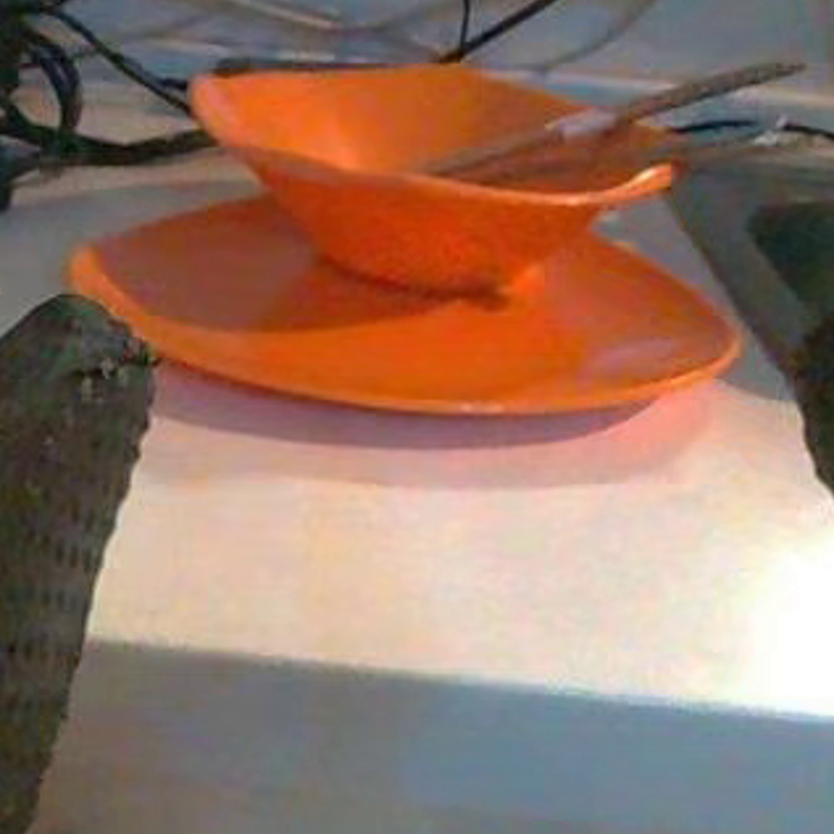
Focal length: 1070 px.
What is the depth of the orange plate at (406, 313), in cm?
36.8
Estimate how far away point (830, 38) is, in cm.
68.9
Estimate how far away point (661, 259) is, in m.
0.51
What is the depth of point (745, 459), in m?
0.33
